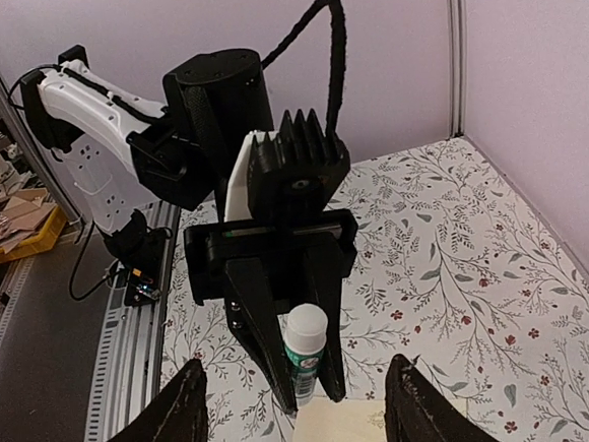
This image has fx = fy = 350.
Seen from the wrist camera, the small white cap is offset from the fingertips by 6 millimetres to the right.
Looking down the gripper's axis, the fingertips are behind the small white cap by 41 millimetres.
